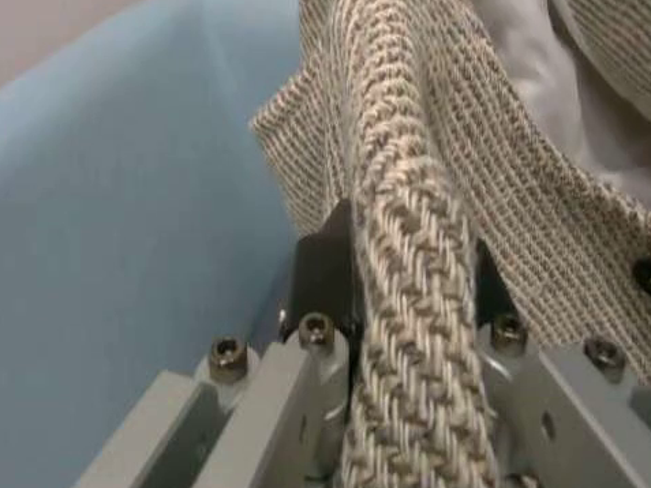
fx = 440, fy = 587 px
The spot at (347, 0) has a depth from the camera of 14.6 centimeters.
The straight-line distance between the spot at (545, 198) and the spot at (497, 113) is 3.1 centimeters.
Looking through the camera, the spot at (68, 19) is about 65.4 centimeters away.
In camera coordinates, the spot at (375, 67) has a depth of 13.0 centimeters.
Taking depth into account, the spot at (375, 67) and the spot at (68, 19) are 68.6 centimeters apart.
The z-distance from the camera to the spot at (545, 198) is 16.3 centimeters.
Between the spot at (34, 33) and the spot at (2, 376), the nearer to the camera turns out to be the spot at (2, 376).
